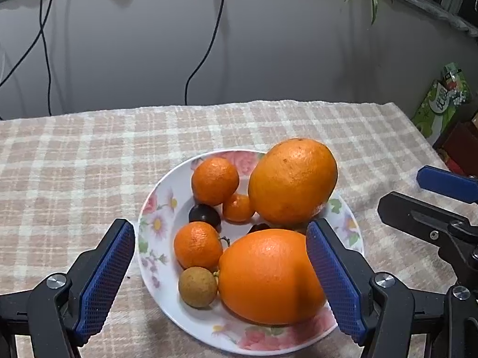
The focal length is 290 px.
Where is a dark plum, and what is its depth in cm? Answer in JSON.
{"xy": [204, 214], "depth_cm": 22.2}
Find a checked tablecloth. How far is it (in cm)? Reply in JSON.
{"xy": [7, 192], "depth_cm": 22.2}
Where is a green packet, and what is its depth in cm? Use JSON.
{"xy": [443, 106], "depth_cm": 64.8}
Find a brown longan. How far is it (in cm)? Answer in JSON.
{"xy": [197, 286], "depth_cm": 16.1}
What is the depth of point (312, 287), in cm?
14.9
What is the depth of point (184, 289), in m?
0.163
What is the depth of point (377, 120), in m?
0.413
